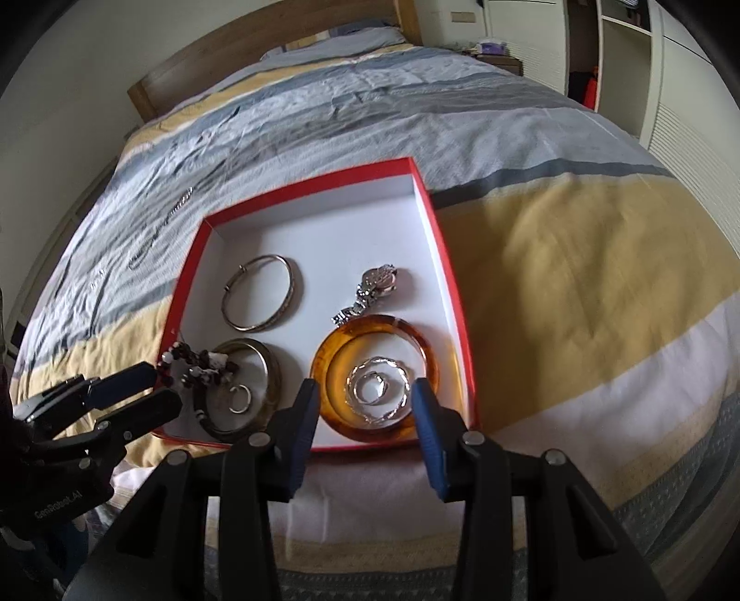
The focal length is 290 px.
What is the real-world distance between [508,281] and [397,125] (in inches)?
10.58

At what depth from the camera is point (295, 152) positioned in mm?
339

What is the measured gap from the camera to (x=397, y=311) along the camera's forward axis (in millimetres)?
181

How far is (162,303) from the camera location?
24.4 centimetres

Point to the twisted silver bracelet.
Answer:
[379, 388]

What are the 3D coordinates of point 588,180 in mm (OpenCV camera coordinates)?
(215, -126, 190)

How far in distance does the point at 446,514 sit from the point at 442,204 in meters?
0.22

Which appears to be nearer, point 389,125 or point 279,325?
point 279,325

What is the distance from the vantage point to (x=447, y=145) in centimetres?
26.4

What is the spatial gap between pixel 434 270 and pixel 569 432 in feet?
0.45

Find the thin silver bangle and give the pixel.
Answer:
(261, 293)

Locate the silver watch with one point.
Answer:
[374, 286]

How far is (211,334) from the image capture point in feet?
0.69

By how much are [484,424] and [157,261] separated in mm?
392

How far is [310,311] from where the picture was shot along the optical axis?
7.84 inches

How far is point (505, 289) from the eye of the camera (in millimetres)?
164

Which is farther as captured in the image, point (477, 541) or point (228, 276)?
point (228, 276)

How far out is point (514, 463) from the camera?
2.71 inches

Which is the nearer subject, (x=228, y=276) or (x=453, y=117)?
(x=228, y=276)

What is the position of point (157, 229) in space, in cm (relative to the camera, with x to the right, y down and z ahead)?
(-32.9, -13.1, 34.8)

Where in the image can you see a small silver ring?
(240, 397)
